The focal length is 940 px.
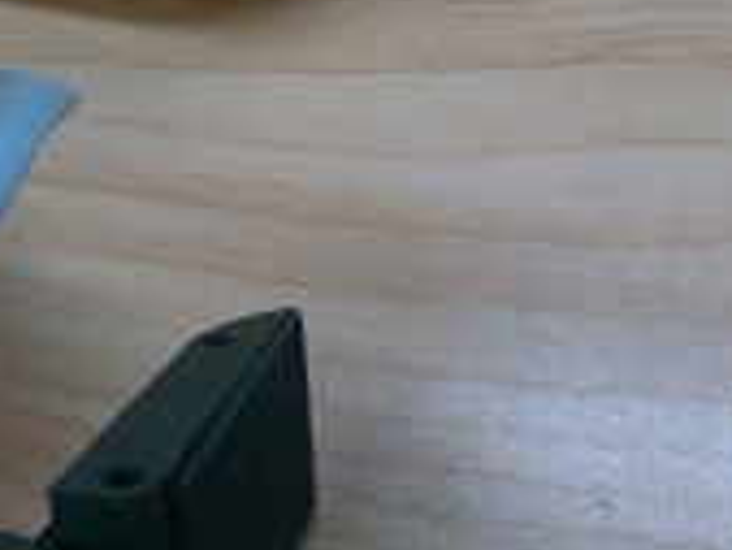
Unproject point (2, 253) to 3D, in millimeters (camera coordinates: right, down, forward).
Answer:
(-45, -2, 130)

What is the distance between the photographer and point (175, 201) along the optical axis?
0.430 ft

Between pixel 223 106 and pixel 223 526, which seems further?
pixel 223 106

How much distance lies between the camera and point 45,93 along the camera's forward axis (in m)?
0.142

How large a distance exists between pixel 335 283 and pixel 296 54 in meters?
0.041

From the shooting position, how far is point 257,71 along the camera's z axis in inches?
5.61

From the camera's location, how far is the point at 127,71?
0.146 meters

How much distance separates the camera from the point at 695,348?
10.8cm

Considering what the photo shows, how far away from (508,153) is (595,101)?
0.050 ft

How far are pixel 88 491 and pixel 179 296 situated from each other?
0.059 metres

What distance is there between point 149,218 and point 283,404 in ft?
0.172

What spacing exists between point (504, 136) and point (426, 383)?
3.9 cm

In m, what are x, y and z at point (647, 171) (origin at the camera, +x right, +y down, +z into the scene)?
(0.038, -0.014, 0.124)

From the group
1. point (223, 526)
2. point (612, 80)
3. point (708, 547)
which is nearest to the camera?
point (223, 526)

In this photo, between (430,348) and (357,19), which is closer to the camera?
(430,348)

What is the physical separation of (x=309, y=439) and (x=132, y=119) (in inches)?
2.38

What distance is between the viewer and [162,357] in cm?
11.8

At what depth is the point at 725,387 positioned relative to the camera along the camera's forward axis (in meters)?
0.105

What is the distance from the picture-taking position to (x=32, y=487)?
11.1 cm

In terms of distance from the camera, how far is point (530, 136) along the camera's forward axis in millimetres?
130

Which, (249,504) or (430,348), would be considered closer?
(249,504)

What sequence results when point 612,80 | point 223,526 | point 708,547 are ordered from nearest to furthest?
point 223,526 < point 708,547 < point 612,80

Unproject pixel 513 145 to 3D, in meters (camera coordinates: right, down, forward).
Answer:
(0.020, -0.018, 0.129)
